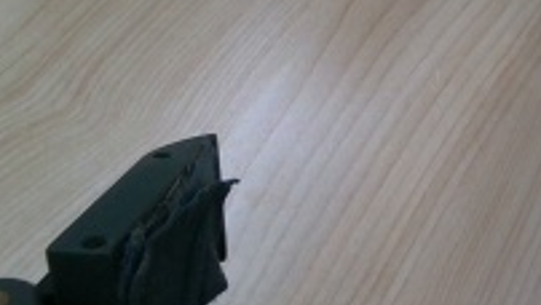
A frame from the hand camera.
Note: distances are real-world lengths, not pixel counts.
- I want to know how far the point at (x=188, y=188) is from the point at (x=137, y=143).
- The distance is about 4.9 inches.
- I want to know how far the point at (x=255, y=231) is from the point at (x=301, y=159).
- The distance is about 1.2 inches.
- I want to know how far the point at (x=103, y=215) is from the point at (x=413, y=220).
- The distance is about 5.6 inches.
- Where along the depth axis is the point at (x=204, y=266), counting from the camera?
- The camera is 3.4 inches from the point at (x=204, y=266).
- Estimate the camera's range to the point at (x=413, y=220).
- I'd say 7.8 inches.
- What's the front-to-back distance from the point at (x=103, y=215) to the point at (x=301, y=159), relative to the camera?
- The point at (x=301, y=159) sits 5.1 inches further back.
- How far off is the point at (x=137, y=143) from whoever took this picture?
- I'd say 8.0 inches.
